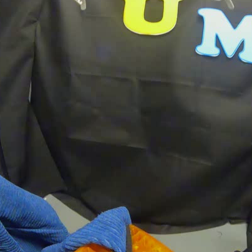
pixel (178, 186) depth estimate ... 0.942 metres
direct distance pixel (204, 222)–pixel (178, 186) ... 0.346 metres
closer: pixel (204, 161) or pixel (65, 140) ... pixel (204, 161)
measured depth of pixel (39, 160) ... 1.126 metres
farther one between pixel (204, 222) and pixel (217, 123) ... pixel (204, 222)
